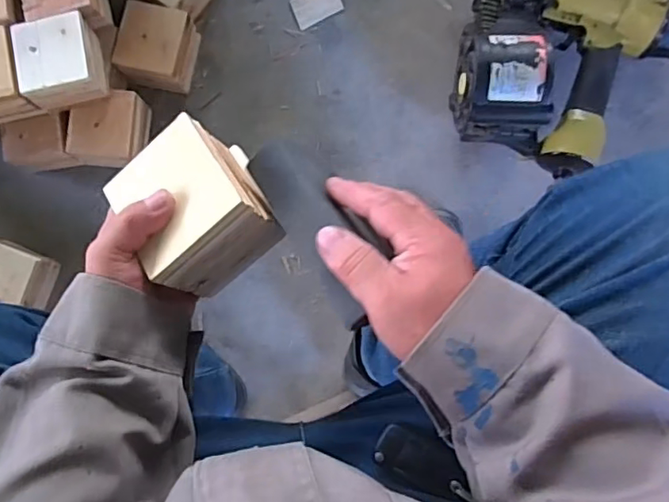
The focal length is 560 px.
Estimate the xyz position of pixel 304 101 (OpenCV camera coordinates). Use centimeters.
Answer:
(-4.6, -22.5, 85.4)

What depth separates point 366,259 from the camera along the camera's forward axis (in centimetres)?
34.7

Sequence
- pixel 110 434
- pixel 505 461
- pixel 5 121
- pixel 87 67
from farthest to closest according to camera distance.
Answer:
1. pixel 5 121
2. pixel 87 67
3. pixel 110 434
4. pixel 505 461

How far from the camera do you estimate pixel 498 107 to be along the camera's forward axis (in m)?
0.74

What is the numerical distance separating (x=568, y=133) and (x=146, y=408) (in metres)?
0.63

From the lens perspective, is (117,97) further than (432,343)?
Yes

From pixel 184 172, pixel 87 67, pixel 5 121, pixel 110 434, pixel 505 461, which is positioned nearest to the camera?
pixel 505 461

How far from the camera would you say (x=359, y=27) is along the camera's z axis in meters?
0.88

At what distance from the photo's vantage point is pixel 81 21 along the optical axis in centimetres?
70.7

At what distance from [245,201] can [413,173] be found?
503 mm

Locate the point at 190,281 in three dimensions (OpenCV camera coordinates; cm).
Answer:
(-10.7, 2.3, 40.8)

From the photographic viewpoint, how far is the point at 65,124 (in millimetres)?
780

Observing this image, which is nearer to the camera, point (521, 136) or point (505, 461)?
point (505, 461)

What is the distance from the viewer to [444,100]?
85.5cm

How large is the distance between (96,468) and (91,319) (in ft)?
0.31

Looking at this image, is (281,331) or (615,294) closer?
(615,294)

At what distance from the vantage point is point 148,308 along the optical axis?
38.7cm

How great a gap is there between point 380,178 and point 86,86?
0.42 meters

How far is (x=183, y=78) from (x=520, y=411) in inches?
26.38

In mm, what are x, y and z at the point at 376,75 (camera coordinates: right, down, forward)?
(62, -264, 868)

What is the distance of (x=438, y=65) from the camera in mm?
865

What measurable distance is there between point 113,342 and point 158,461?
91mm

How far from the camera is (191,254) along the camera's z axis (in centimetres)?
38.1
